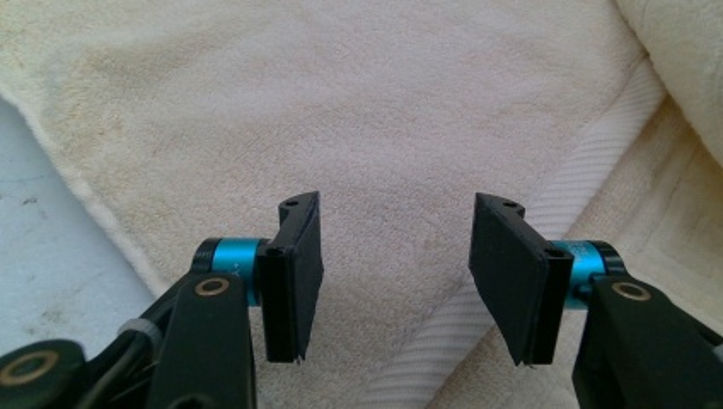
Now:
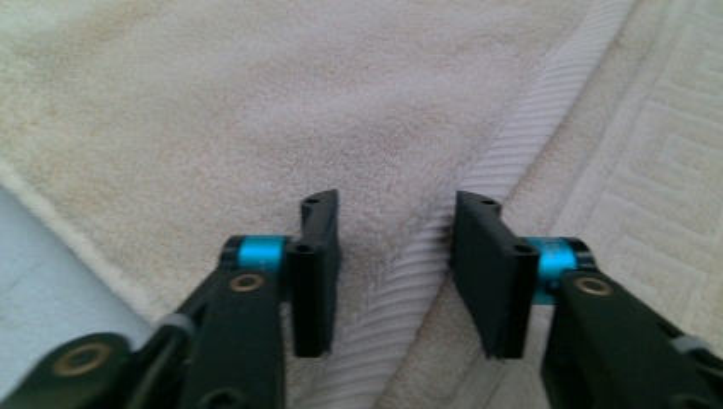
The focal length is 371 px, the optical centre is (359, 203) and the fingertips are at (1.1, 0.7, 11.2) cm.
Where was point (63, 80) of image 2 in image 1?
[132, 101]
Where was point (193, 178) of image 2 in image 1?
[240, 205]
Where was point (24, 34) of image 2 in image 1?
[101, 48]
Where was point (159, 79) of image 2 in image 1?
[218, 107]
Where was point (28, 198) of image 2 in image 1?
[93, 207]
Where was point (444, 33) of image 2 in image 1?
[488, 96]
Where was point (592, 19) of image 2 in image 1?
[630, 95]
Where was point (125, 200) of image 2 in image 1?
[178, 220]
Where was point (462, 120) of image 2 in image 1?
[499, 188]
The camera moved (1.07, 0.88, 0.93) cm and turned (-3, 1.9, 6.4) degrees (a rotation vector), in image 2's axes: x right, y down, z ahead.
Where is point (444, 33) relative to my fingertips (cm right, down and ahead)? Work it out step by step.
Match in image 1: (488, 96)
Lens distortion: small
Corrected for the turn = (488, 96) rotated by (3, -1.9, -6.4) degrees = (463, 63)
Shift in y = 63 - 33 = 30 px
Pixels from centre = 63 - 203 = -140 px
Depth = (focal length * move down - pixels from centre * move ahead) / shift = (371 * 0.88 - (-140) * 0.93) / 30 = (326.48 - (-130.2)) / 30 = 456.68 / 30 = 15.2 cm
Right of the camera = (x - centre x) * depth / focal length = (444 - 359) * 15.2 / 371 = 3.5 cm
Down from the camera = (y - centre y) * depth / focal length = (33 - 203) * 15.2 / 371 = -7.0 cm
Offset = (right, down, depth) - fingertips = (3.5, -7.0, 15.2) - (1.1, 0.7, 11.2) = (2.4, -7.7, 4.0) cm
If I closed now, would that point be between the fingertips? no
